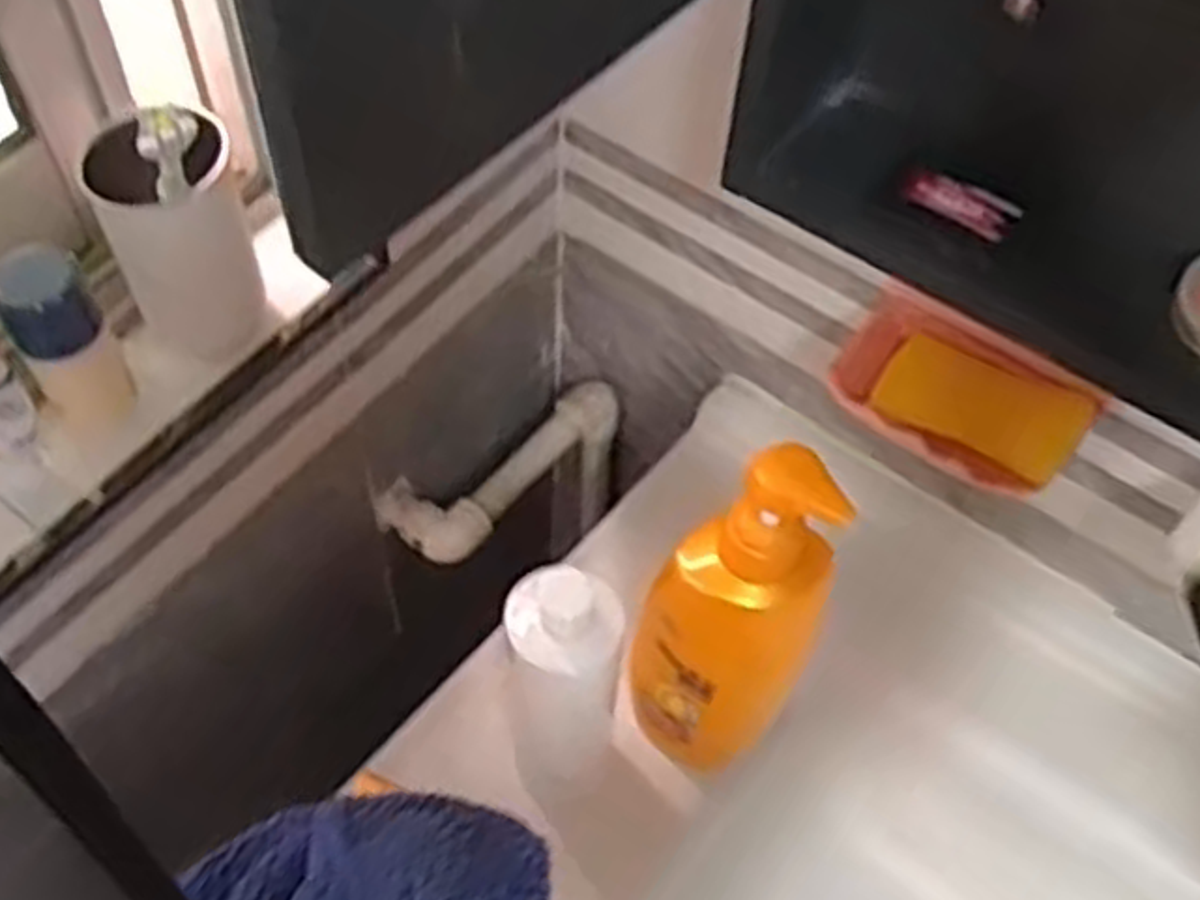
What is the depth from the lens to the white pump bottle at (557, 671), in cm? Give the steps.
Edge pixels: (557, 562), (557, 805)
Real span across the line of sight ≈ 12.6 cm
Span in the image = 805 - 562 = 243 px
Focal length ≈ 1200 px
Depth = focal length · real span / span in the image = 1200 · 12.6 / 243 = 62.2 cm
